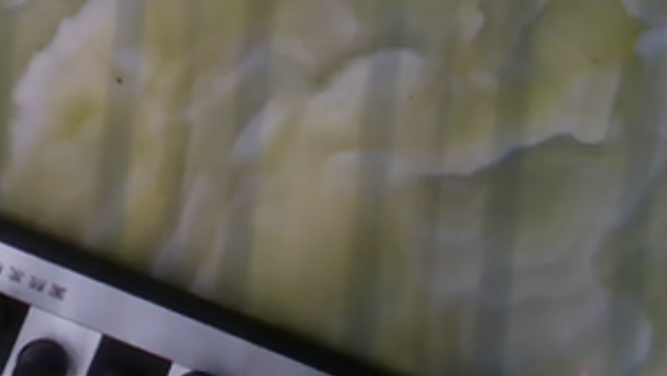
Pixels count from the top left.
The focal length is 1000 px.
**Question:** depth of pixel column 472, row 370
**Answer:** 30.4 cm.

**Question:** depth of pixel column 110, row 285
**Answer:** 27.7 cm.

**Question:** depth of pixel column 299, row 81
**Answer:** 29.5 cm.

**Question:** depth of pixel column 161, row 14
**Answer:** 29.0 cm.

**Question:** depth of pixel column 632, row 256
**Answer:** 30.7 cm.

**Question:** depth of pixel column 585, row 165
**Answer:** 30.5 cm.

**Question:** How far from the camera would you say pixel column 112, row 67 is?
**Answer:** 28.9 cm.

